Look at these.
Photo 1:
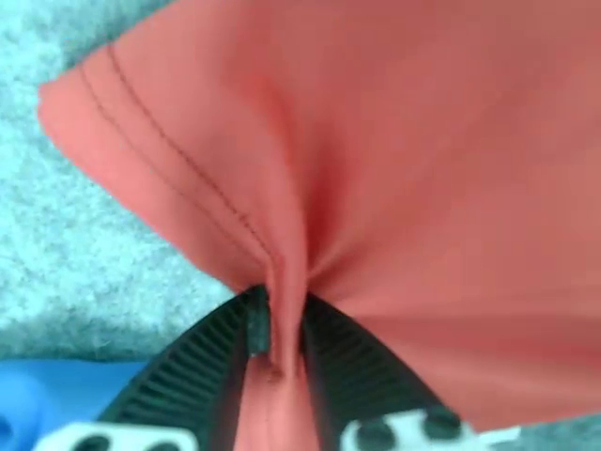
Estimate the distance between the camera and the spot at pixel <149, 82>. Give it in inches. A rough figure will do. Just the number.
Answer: 4
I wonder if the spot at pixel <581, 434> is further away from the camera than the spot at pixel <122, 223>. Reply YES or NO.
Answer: YES
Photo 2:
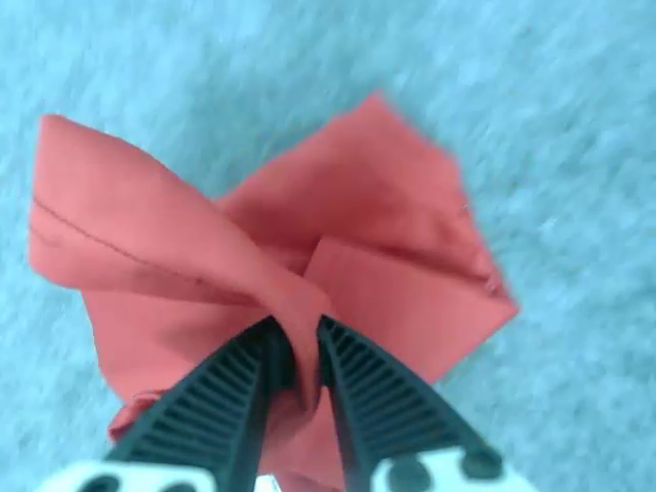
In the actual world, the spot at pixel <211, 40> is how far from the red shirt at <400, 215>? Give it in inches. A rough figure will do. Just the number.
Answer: 5
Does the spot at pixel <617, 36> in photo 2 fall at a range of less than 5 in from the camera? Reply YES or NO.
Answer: NO
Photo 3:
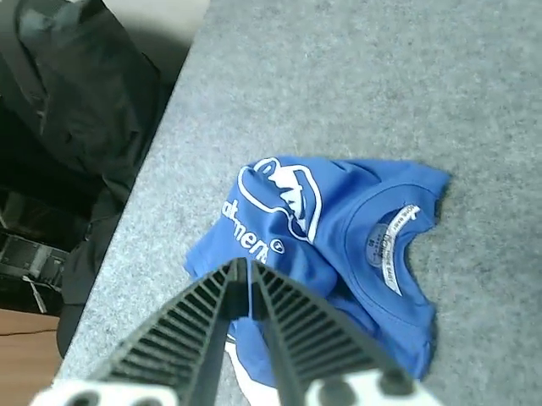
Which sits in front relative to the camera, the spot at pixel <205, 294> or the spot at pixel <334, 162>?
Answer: spot at pixel <205, 294>
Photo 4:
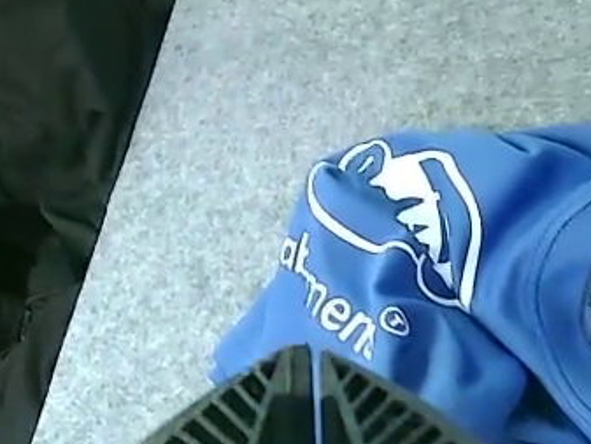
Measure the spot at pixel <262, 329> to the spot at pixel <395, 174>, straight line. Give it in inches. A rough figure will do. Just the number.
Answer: 4
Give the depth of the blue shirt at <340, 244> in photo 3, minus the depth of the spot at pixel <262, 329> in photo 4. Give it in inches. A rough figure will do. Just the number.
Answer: -3
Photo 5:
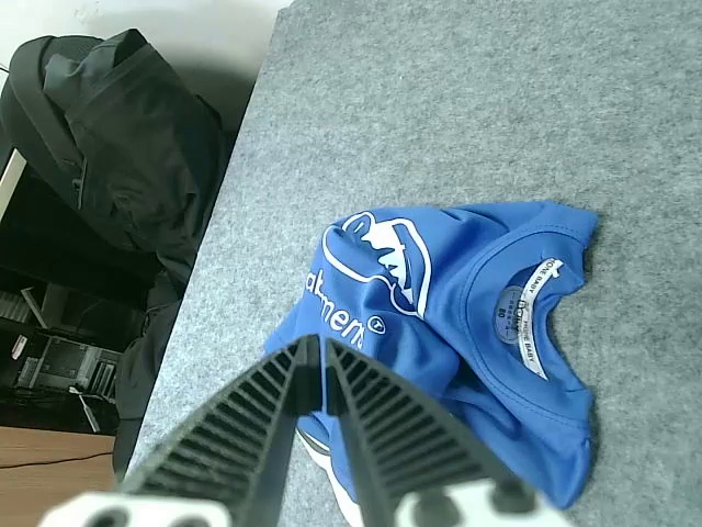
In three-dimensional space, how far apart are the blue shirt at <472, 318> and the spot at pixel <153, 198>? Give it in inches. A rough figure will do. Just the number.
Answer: 16
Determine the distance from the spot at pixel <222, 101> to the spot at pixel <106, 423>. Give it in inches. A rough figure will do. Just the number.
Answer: 41
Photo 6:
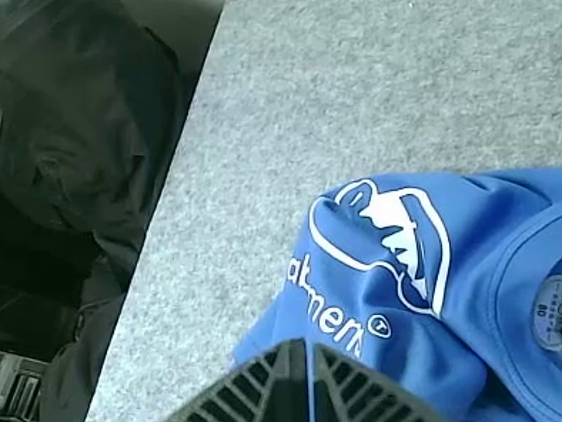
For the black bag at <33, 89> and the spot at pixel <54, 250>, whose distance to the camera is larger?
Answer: spot at pixel <54, 250>
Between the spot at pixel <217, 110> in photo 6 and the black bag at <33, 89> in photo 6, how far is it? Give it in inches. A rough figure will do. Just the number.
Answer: 6
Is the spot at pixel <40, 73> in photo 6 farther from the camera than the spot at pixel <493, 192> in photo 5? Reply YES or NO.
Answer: YES
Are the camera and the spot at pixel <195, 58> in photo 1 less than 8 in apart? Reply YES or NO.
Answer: YES
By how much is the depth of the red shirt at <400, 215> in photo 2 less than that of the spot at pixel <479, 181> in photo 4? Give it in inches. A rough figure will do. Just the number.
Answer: 5
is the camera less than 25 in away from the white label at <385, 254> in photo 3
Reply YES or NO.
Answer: YES
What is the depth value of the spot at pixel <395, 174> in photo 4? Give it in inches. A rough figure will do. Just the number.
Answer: 15
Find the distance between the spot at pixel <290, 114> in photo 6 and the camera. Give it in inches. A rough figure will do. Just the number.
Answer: 19
